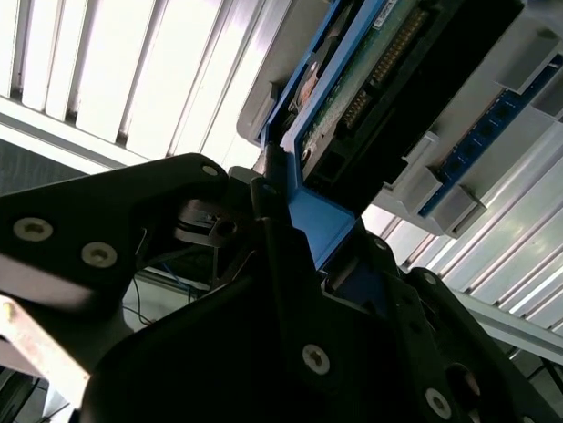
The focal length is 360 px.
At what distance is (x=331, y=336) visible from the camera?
70mm

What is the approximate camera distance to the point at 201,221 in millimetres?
106

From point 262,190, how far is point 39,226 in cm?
6.1

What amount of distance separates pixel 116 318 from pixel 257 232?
0.039 metres

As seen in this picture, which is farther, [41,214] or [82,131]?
[82,131]

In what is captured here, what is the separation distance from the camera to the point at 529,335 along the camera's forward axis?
1.313ft

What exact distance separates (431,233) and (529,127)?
0.110 metres

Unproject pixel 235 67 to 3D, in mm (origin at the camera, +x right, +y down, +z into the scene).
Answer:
(-32, -100, 249)

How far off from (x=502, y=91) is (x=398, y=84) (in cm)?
19.8

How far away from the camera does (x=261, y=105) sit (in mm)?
253

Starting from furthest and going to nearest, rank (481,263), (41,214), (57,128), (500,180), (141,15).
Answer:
(481,263) > (500,180) > (57,128) > (141,15) > (41,214)

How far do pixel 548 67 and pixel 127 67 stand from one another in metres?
0.277

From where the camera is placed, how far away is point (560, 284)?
14.20 inches

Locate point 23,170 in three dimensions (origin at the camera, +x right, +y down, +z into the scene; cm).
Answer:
(-81.8, -12.9, 112.4)

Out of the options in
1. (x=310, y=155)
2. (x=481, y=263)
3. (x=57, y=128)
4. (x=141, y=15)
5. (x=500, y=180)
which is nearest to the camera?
(x=310, y=155)

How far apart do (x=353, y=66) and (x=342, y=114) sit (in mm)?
26

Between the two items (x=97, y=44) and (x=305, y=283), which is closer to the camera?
(x=305, y=283)

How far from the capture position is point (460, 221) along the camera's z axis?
28.6 centimetres

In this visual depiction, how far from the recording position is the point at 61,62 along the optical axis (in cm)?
24.7

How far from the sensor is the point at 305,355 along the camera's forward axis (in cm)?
6.4

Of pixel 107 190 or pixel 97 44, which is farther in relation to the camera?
pixel 97 44

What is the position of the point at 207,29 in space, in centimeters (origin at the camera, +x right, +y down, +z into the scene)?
(-4.9, -12.0, 23.6)

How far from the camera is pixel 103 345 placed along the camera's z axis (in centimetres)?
6.3
